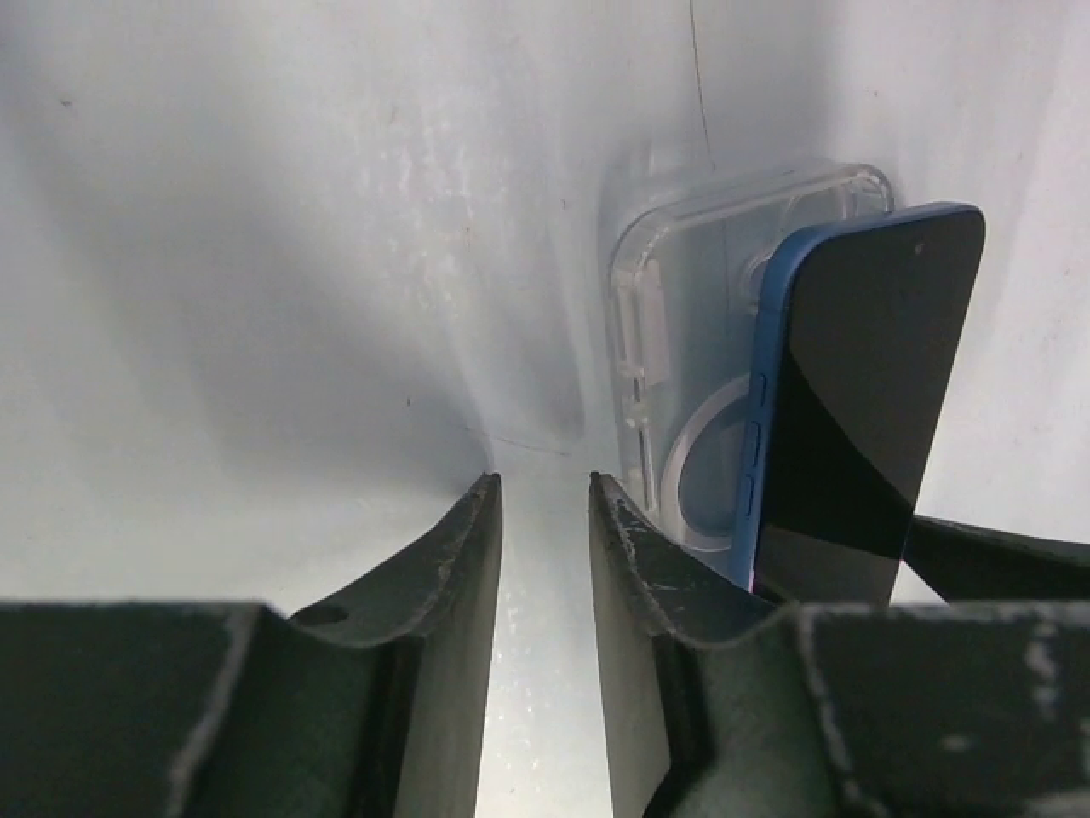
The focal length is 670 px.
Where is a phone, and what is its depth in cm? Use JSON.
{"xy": [864, 297], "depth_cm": 16.3}
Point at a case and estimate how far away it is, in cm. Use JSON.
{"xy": [687, 263], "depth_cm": 15.4}
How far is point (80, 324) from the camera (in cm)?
10.7
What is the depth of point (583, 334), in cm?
14.9
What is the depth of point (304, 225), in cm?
11.6
